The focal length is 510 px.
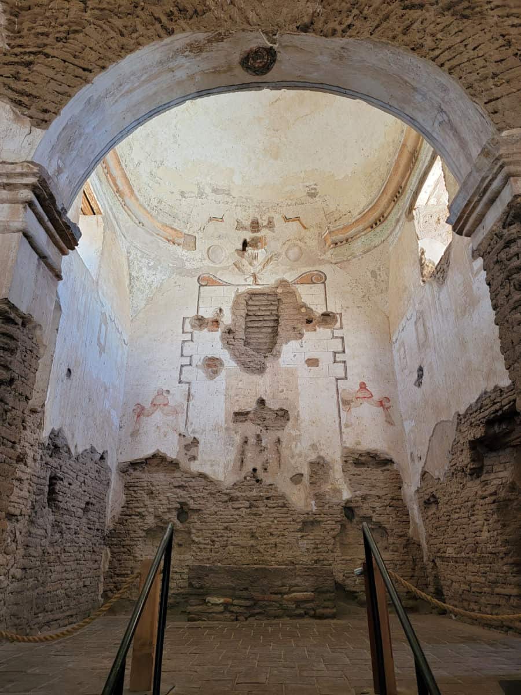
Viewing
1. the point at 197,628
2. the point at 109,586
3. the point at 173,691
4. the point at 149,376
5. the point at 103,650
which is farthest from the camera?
the point at 149,376

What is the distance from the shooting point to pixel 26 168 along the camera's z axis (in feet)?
11.4

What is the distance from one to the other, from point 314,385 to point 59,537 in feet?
15.2

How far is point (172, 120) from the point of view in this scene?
9547mm

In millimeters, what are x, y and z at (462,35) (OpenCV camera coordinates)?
(1522, -2350, 3836)

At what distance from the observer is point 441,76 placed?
387 cm

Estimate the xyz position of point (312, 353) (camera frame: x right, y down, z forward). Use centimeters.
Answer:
(94, 10, 923)

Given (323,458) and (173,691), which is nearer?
(173,691)

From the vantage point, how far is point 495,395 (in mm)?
5527

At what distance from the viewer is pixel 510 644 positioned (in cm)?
466

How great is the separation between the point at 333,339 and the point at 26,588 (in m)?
6.12

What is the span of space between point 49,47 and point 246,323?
6.16m

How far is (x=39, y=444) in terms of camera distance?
5820mm

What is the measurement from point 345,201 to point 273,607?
7.25 metres

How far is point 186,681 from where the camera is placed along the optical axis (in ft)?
11.4

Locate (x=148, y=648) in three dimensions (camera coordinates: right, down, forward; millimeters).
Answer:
(-670, 1797, 3047)

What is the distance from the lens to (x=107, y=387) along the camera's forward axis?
8328mm

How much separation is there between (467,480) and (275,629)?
2.97 meters

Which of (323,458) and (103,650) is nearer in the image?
(103,650)

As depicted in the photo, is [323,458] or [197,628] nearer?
[197,628]

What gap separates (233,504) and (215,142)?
267 inches

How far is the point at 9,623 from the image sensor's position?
16.4 feet

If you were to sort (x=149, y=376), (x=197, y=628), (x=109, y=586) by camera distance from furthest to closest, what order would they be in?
(x=149, y=376), (x=109, y=586), (x=197, y=628)
